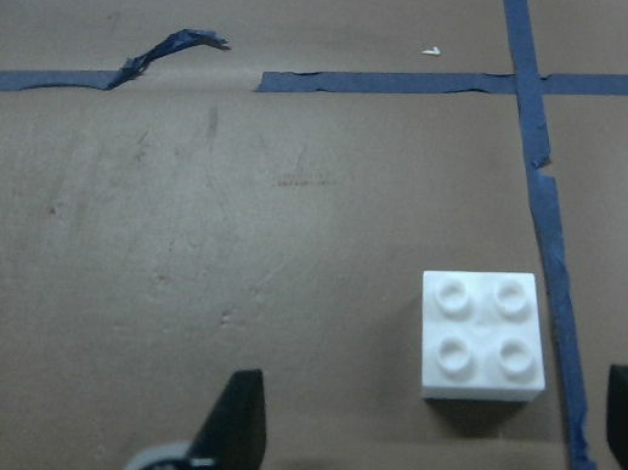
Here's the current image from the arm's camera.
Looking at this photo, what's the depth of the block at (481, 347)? Around 0.149 m.
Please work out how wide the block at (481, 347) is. My estimate is 0.031 m.
